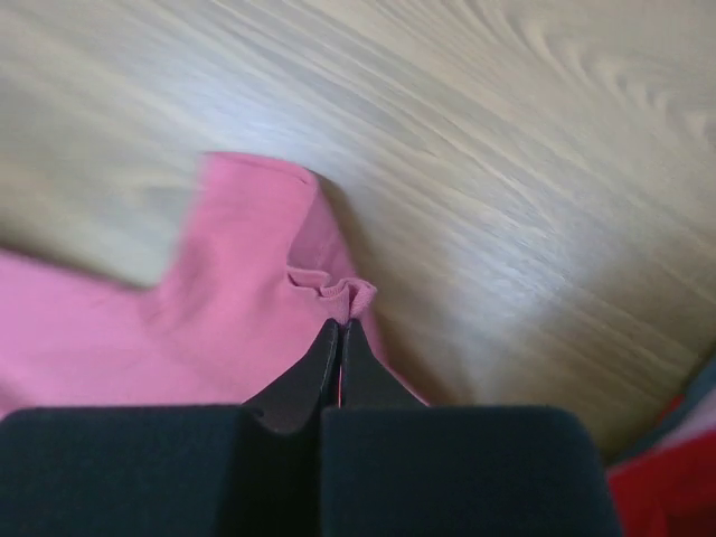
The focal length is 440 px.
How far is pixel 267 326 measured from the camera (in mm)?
238

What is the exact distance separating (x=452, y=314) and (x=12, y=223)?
0.26 metres

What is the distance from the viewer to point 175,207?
0.789ft

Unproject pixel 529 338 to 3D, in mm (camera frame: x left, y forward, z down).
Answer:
(-88, 228, 35)

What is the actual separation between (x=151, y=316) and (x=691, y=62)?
300 millimetres

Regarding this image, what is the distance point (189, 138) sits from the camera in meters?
0.23

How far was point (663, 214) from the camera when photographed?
21.2cm

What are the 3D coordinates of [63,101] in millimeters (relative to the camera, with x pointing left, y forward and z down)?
(164, 239, -94)

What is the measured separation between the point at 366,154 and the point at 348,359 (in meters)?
0.14

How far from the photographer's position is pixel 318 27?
0.717 feet

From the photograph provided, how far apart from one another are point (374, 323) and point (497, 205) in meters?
0.09

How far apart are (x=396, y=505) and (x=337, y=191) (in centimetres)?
20.8

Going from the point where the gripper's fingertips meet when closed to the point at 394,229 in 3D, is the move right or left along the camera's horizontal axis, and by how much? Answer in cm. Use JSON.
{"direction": "right", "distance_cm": 2.3}

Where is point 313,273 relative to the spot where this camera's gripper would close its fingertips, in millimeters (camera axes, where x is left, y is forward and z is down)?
(17, 64, -18)

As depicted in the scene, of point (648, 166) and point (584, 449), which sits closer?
point (584, 449)

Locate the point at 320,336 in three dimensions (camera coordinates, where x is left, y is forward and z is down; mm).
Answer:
(12, 128, 19)

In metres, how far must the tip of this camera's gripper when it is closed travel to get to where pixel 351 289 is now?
0.02

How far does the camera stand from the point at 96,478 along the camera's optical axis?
0.101 feet

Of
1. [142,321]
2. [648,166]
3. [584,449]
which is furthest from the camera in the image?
[142,321]

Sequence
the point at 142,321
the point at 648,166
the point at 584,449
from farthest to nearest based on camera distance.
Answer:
the point at 142,321 > the point at 648,166 > the point at 584,449

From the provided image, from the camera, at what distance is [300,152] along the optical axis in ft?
0.75

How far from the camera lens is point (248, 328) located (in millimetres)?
239

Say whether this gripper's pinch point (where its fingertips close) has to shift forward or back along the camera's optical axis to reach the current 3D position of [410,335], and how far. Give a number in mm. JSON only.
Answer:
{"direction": "forward", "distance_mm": 86}

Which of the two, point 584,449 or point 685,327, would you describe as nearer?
point 584,449

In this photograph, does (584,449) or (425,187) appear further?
(425,187)

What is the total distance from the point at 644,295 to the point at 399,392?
18.9 centimetres

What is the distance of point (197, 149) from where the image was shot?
23.5cm
